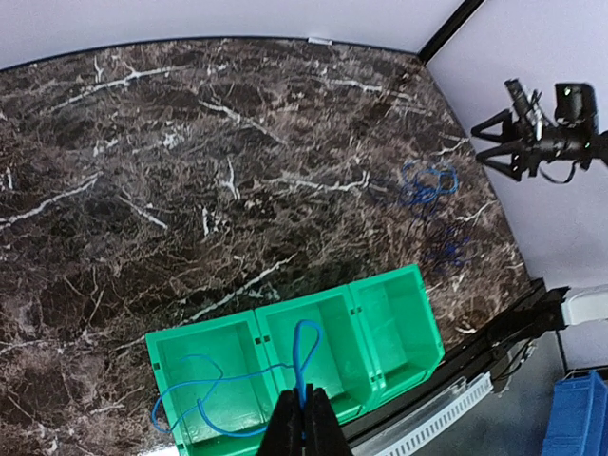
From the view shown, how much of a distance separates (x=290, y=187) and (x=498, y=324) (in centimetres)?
49.4

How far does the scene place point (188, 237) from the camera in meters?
0.42

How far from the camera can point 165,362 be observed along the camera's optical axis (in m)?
0.33

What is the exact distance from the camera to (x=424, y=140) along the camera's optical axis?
2.192 feet

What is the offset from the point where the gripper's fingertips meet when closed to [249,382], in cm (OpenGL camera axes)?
(-6.2, -14.1, -29.1)

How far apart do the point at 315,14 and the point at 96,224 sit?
2.019ft

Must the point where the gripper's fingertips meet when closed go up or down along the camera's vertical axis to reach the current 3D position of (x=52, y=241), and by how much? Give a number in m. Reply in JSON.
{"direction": "up", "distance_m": 0.037}

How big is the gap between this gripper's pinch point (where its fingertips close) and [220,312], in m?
0.33

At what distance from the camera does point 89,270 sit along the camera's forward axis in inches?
14.26

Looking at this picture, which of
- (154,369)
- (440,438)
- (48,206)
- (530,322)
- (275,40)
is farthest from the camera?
(275,40)

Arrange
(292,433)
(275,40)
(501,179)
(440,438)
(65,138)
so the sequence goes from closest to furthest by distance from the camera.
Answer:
1. (292,433)
2. (65,138)
3. (440,438)
4. (275,40)
5. (501,179)

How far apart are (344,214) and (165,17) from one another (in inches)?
19.83

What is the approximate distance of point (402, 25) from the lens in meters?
0.72

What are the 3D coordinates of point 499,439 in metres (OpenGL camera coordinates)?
(0.407, -0.420, -0.469)

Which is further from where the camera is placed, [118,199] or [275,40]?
[275,40]

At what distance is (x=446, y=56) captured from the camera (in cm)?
79.7

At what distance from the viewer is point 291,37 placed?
662mm

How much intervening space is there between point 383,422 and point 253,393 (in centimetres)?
20.8

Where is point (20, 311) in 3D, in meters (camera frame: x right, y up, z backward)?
(-0.357, -0.106, -0.308)

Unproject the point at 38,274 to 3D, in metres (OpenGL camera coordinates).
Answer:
(-0.338, -0.059, -0.333)

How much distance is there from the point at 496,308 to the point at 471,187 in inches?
10.95

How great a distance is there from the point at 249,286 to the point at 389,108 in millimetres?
493

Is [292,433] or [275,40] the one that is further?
[275,40]

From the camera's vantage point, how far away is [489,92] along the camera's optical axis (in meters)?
0.71

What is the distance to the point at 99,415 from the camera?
0.996 feet

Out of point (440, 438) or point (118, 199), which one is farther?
point (440, 438)

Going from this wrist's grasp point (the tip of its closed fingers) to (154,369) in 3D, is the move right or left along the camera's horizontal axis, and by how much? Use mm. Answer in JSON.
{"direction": "left", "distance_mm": 145}
